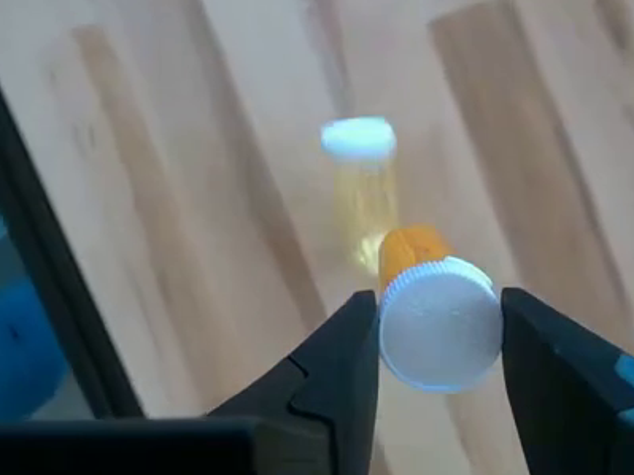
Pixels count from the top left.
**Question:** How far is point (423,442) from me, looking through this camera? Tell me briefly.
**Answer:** Point (423,442) appears at a camera distance of 24.1cm.

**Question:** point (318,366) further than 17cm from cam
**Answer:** no

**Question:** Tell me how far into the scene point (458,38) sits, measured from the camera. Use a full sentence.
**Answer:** The distance from the camera to point (458,38) comes out to 21.9cm.

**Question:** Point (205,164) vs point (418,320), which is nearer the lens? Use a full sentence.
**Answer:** Looking at point (205,164) and point (418,320), what sits nearer the lens is point (418,320).

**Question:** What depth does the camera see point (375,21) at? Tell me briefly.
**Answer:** Looking through the camera, point (375,21) is about 22.2cm away.

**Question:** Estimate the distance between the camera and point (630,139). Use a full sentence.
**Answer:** The distance from the camera to point (630,139) comes out to 21.5cm.

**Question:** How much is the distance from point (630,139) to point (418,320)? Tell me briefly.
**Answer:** Between point (630,139) and point (418,320), the distance is 17.9cm.

